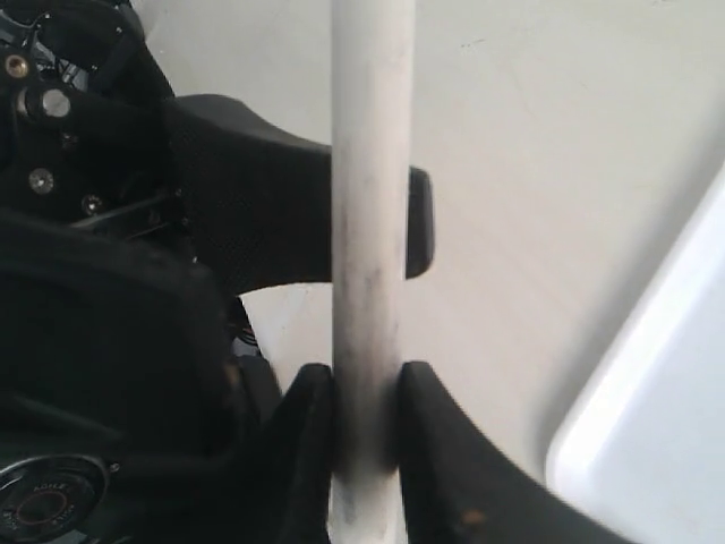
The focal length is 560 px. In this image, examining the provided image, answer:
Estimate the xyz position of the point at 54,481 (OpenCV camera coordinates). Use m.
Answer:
(-0.137, 0.104, 0.253)

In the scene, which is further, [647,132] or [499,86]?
[499,86]

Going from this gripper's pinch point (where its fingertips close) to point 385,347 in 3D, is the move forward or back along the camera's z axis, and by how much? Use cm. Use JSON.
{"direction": "back", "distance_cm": 2.0}

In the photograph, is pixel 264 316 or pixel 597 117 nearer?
pixel 597 117

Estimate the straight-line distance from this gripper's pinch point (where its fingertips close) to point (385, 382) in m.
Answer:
0.021

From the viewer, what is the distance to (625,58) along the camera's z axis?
29.7 cm

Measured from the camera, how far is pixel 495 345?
30.0cm

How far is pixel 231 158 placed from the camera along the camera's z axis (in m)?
0.143

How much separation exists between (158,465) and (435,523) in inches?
10.87

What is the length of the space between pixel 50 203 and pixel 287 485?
0.405 ft

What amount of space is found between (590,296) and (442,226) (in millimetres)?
103

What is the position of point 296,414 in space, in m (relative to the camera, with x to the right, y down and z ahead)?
(-0.011, 0.027, 0.092)

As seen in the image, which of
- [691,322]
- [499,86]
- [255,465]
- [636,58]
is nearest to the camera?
[255,465]

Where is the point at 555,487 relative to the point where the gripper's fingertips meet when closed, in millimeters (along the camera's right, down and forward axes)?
(87, 74, 135)

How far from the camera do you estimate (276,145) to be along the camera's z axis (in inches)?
5.36

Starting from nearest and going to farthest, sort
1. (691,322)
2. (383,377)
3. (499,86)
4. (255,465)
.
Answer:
1. (255,465)
2. (383,377)
3. (691,322)
4. (499,86)

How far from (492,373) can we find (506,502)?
0.236 m

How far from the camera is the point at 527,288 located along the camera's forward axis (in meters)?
0.298

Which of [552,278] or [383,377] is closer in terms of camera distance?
[383,377]

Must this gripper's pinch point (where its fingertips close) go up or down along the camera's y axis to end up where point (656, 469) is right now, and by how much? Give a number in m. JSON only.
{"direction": "down", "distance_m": 0.058}

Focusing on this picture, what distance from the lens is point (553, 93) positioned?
1.052 ft

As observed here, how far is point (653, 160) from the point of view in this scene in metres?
0.273

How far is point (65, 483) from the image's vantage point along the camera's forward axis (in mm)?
257

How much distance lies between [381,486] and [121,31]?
0.914m

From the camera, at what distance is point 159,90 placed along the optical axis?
0.761 m

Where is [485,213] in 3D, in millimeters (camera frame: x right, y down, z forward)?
(74, -22, 328)
